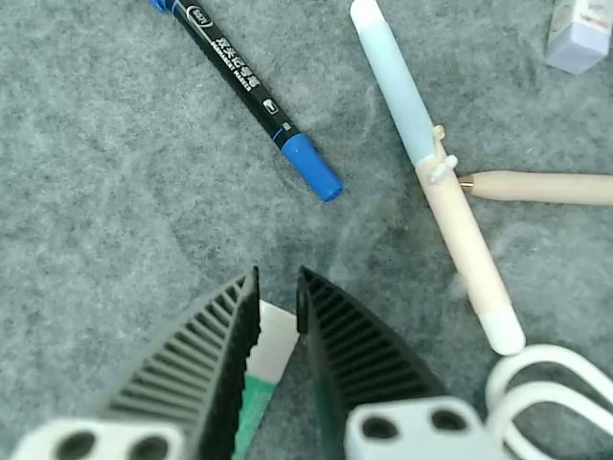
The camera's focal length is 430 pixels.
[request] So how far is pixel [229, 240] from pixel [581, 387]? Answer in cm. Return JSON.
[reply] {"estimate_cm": 13.9}
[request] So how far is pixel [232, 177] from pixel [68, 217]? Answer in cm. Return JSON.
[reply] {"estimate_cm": 6.5}
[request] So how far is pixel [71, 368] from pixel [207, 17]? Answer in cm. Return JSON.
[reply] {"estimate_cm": 14.5}
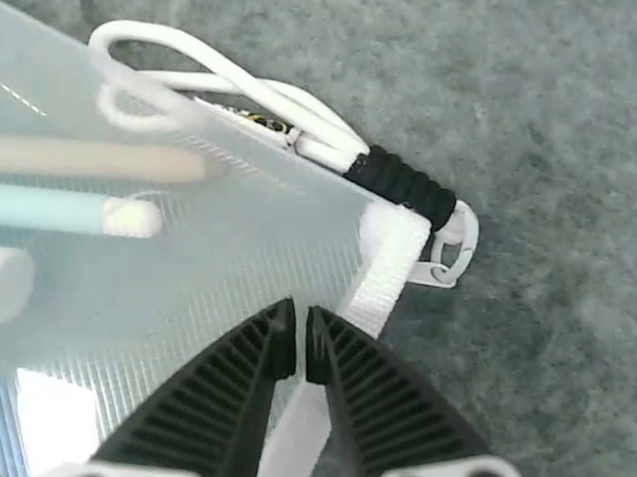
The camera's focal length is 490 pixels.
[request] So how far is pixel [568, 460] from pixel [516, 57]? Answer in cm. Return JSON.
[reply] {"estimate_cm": 13.0}
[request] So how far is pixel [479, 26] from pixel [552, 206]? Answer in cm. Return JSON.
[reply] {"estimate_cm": 6.9}
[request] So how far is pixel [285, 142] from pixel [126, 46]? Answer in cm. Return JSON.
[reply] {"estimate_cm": 6.4}
